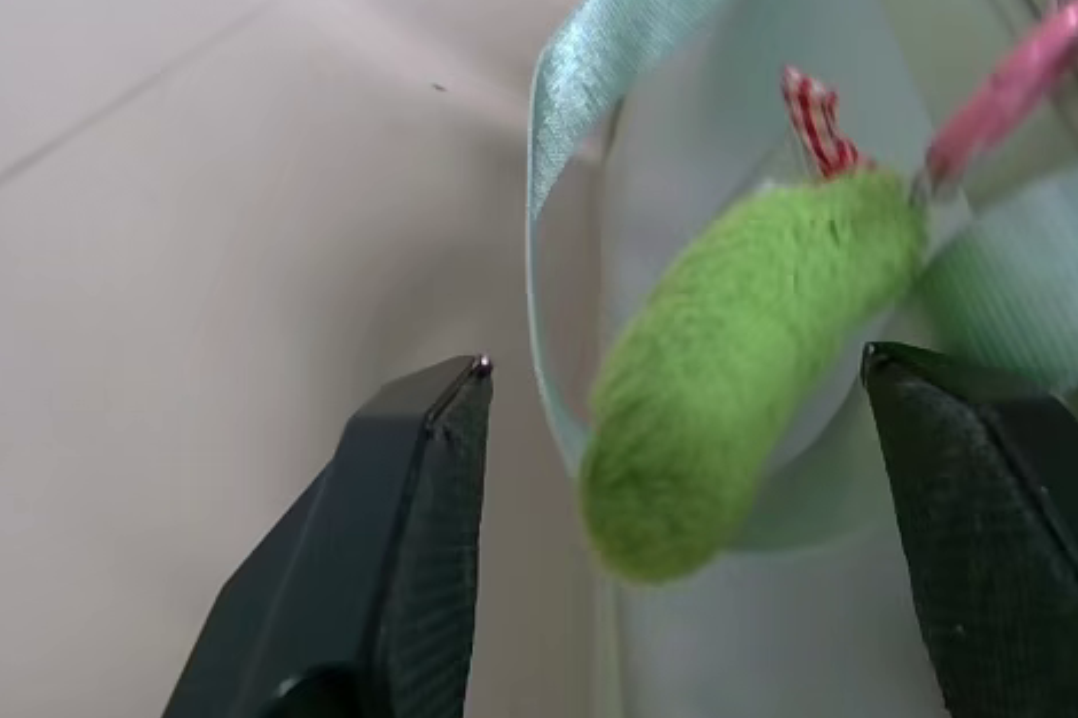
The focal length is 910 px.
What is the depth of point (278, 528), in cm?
6.9
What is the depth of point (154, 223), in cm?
23.8
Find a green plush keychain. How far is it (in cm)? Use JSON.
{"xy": [753, 368], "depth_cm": 8.2}
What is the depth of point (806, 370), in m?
0.09
